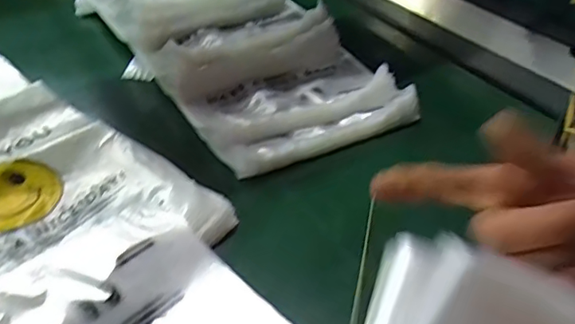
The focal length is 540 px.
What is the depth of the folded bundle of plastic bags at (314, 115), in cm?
75.9
